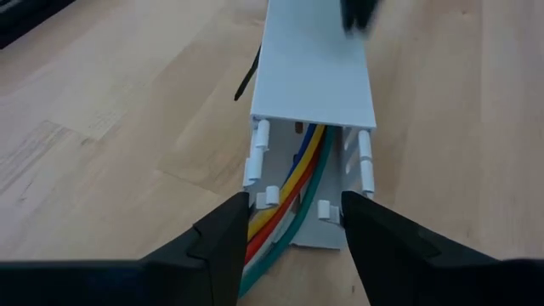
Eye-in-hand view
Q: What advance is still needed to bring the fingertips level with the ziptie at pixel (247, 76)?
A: 0.106 meters
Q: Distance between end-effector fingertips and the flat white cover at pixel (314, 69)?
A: 0.058 meters
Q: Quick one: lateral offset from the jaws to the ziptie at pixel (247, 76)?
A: 0.029 meters left
